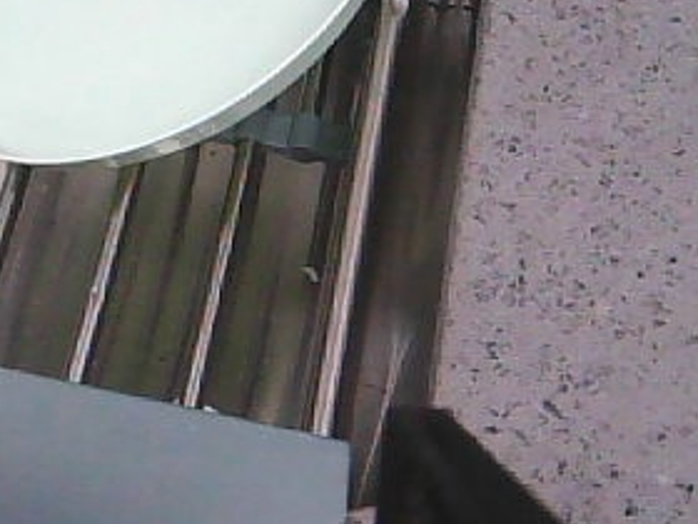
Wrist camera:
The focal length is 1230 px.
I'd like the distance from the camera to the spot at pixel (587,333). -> 0.297 metres.
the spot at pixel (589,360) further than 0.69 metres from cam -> No.
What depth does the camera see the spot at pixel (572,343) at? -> 0.296 metres.
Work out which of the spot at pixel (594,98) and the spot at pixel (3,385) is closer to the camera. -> The spot at pixel (3,385).
